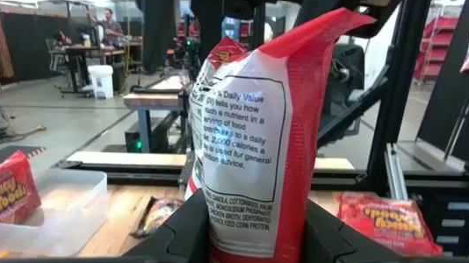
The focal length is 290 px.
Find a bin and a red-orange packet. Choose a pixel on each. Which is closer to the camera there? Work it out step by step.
Bin: at (99, 71), depth ≈ 545.4 cm
Red-orange packet: at (0, 192), depth ≈ 45.4 cm
Compare the depths: 45.4 < 545.4
Closer to the camera: red-orange packet
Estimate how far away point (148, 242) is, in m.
0.065
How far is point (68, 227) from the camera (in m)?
0.416
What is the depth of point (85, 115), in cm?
451.8
